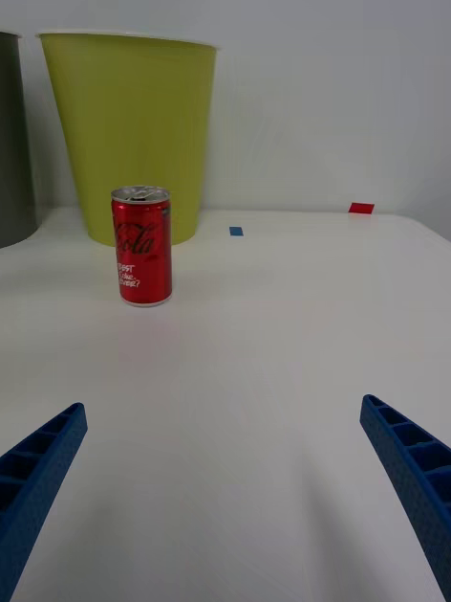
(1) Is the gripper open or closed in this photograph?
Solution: The gripper is open.
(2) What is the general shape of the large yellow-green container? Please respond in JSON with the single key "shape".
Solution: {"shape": "tapered cylinder, wider at the top"}
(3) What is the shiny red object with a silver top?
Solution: A Coca-Cola can
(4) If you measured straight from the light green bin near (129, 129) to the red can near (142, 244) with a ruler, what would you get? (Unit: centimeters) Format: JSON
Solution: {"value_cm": 15.8}
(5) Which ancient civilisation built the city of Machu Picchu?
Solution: The Inca civilisation
